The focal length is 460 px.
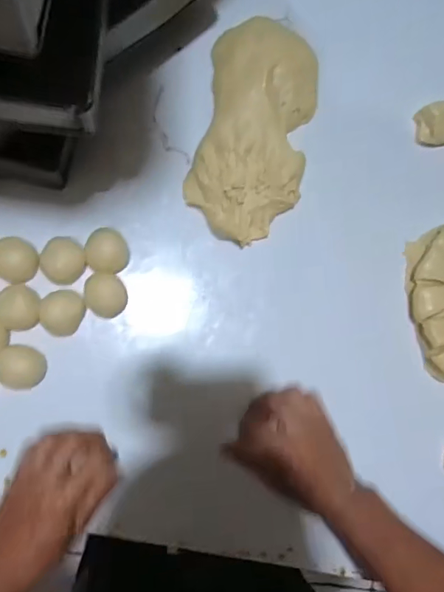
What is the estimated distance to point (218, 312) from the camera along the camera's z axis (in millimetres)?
523

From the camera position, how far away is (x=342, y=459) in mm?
477

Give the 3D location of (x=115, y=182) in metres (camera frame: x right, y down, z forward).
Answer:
(-0.119, -0.127, 0.513)

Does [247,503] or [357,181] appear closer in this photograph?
[247,503]

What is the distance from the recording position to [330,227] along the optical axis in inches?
39.29

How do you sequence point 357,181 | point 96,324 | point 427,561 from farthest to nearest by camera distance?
point 357,181, point 96,324, point 427,561

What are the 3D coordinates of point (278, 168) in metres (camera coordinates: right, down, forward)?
(0.063, -0.142, 0.514)

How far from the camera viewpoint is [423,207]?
2.890 feet

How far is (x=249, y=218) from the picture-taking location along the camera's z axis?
51.5 centimetres

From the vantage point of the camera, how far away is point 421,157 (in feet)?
2.835

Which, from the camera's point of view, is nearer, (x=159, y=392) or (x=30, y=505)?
(x=30, y=505)

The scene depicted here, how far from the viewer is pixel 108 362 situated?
49.7cm

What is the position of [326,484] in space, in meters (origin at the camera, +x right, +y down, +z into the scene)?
(0.103, 0.186, 0.453)

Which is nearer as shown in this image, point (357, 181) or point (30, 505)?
point (30, 505)

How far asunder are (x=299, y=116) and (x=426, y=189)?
452 millimetres

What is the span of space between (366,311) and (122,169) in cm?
63.5

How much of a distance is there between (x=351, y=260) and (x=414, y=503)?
0.480m

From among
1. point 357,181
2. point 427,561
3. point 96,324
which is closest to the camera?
point 427,561

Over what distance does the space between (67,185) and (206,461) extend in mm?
347

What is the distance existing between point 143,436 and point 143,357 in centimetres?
8.5

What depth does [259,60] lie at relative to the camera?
1.660ft

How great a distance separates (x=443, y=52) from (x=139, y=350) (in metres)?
0.708

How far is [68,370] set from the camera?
0.488 meters
